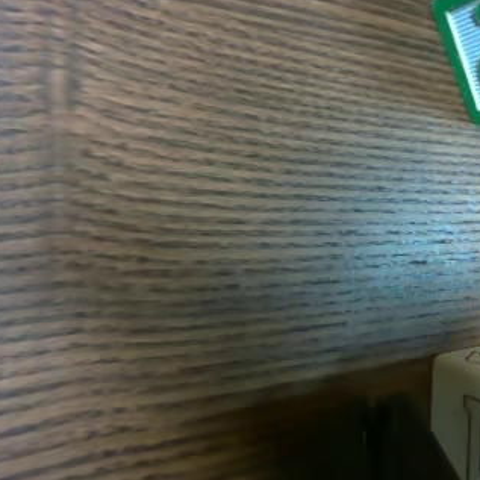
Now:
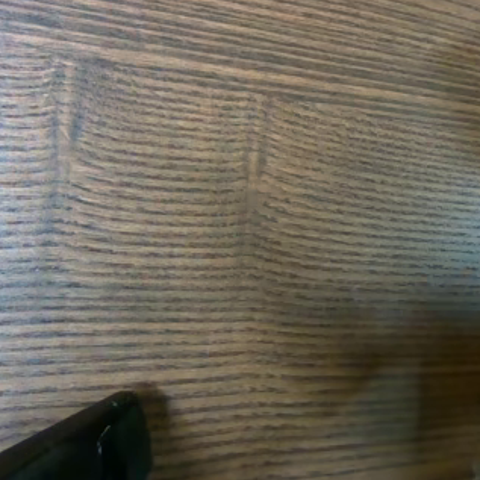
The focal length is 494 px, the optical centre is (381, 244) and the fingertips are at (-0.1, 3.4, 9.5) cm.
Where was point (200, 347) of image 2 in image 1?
out of view
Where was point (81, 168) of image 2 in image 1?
out of view
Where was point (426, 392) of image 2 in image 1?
[347, 397]
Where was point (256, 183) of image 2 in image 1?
[66, 121]
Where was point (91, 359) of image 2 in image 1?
out of view
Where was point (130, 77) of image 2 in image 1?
out of view
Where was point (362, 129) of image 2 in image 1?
[234, 42]
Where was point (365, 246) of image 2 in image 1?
[251, 209]
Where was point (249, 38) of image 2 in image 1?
out of view
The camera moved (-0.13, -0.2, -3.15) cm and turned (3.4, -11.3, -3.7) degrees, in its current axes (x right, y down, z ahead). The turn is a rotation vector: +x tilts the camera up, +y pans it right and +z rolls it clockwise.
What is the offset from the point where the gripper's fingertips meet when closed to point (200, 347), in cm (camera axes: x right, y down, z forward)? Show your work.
Match in image 1: out of view, so can't triangulate
Depth by eye ≈ 10.3 cm
Right of the camera = (x - centre x) * depth / focal length = (200 - 381) * 10.3 / 494 = -3.8 cm
Down from the camera = (y - centre y) * depth / focal length = (347 - 244) * 10.3 / 494 = 2.1 cm
From the fingertips = (right, down, depth) - fingertips = (-3.8, 2.1, 10.3) - (-0.1, 3.4, 9.5) = (-3.7, -1.3, 0.8) cm
Between the fingers? maybe
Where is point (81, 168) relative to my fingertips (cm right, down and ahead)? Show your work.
Match in image 1: out of view, so can't triangulate
Depth by eye ≈ 9.4 cm
Right of the camera = (x - centre x) * depth / focal length = (81 - 381) * 9.4 / 494 = -5.7 cm
Down from the camera = (y - centre y) * depth / focal length = (168 - 244) * 9.4 / 494 = -1.4 cm
From the fingertips = (right, down, depth) - fingertips = (-5.7, -1.4, 9.4) - (-0.1, 3.4, 9.5) = (-5.6, -4.8, -0.1) cm
Between the fingers? no
